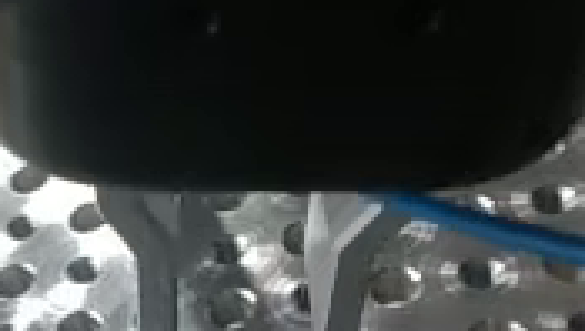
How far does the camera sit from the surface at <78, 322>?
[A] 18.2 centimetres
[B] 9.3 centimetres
A
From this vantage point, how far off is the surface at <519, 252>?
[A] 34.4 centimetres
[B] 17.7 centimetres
B
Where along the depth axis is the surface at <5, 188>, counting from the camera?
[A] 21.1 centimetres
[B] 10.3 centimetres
A
